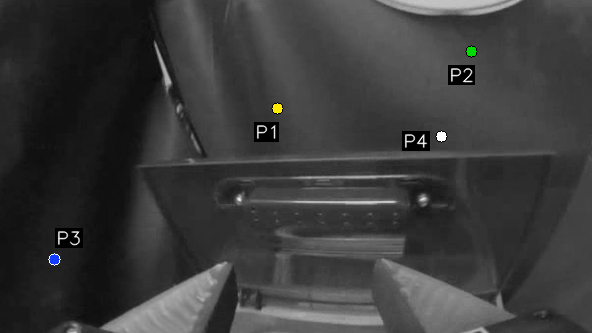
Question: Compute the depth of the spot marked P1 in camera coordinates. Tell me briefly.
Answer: That's 46.0 centimeters.

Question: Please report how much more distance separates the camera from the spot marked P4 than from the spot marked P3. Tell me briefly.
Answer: I'd say 12.7 centimeters.

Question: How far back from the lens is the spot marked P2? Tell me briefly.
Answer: Around 33.5 centimeters.

